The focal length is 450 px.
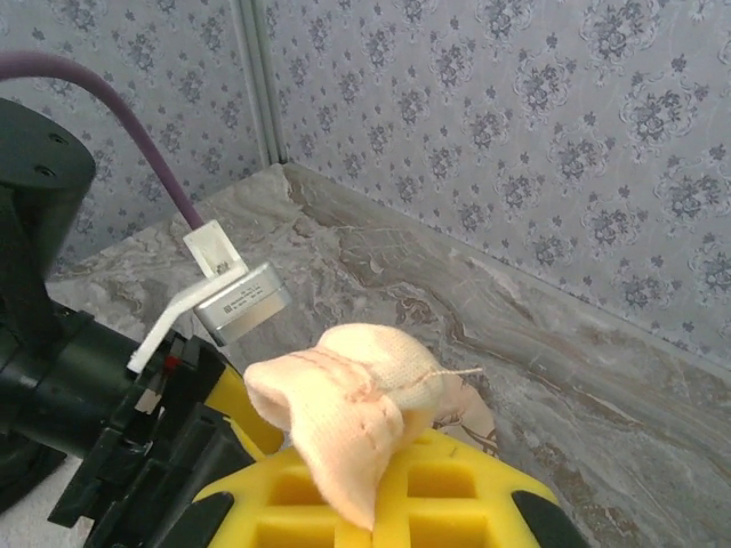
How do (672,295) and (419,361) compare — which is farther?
(672,295)

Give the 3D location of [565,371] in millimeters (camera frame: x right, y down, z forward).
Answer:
(214, 105, 478)

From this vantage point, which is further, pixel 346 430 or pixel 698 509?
pixel 698 509

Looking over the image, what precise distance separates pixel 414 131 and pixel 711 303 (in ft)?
1.340

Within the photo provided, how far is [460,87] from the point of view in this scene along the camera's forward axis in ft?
1.766

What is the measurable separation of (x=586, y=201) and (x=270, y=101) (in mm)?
563

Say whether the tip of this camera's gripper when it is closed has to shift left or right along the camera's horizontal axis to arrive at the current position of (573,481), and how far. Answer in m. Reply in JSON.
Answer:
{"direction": "right", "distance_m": 0.183}

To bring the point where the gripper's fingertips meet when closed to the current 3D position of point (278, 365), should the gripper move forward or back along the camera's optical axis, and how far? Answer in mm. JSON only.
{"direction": "back", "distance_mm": 26}

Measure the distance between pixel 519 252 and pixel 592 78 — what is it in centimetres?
23.7

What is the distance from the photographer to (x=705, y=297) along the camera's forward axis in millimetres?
470

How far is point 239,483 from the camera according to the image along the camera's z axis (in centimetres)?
6.7

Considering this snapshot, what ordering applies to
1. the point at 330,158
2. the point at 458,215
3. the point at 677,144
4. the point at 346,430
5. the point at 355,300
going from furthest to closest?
1. the point at 330,158
2. the point at 458,215
3. the point at 355,300
4. the point at 677,144
5. the point at 346,430

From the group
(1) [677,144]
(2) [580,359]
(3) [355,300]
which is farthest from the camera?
(3) [355,300]

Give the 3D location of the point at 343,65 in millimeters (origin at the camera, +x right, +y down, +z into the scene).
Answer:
(-35, -306, 651)

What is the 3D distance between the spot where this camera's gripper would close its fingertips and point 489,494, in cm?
3.5

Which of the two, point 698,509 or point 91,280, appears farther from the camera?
point 91,280

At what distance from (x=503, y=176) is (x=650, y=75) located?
0.625 feet

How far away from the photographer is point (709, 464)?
400 millimetres

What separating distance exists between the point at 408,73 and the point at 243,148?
377 mm

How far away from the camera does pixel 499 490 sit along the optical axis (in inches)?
2.49

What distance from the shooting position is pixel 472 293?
1.863 feet

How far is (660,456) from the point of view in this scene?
0.407 meters

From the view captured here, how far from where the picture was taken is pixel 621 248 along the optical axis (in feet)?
1.656

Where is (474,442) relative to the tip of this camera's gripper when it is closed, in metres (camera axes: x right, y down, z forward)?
(0.096, 0.117, 0.309)

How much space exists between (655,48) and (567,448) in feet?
1.213

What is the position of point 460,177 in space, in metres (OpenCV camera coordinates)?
(0.128, -0.133, 0.610)

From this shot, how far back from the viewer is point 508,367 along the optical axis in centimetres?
48.3
